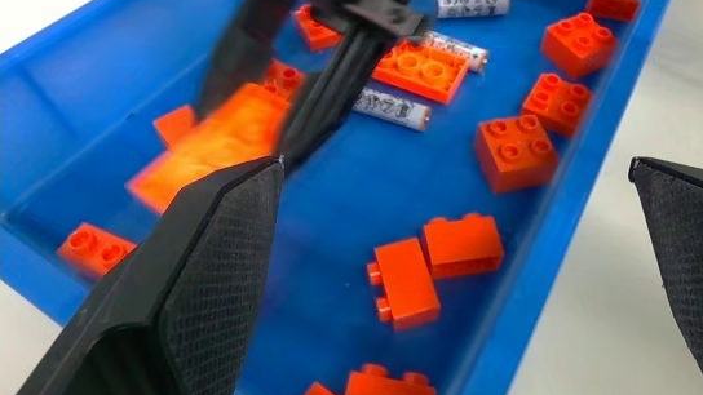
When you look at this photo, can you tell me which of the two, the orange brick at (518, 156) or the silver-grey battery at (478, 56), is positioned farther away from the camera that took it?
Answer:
The silver-grey battery
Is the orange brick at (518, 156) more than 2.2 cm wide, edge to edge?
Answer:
Yes
